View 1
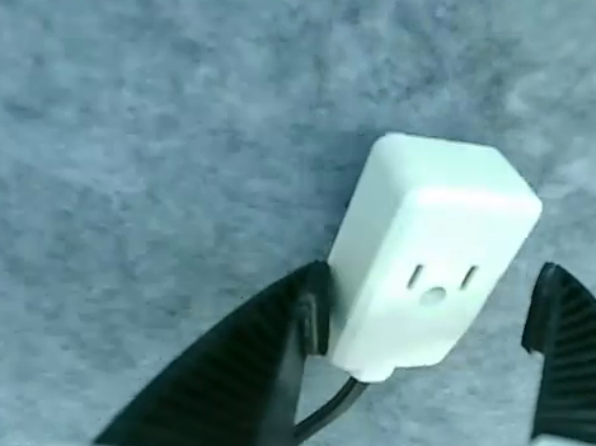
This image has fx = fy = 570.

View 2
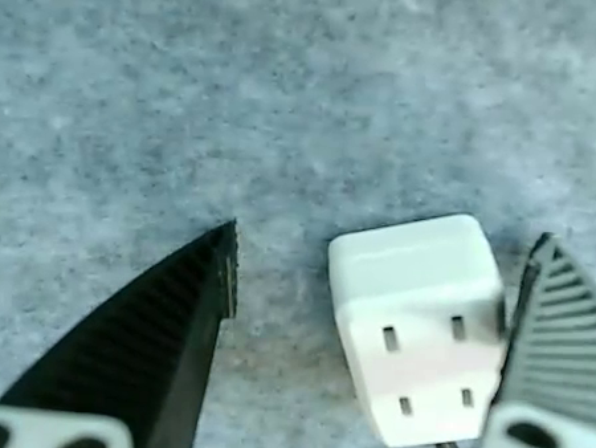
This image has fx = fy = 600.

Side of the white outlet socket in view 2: right.
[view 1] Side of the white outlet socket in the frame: right.
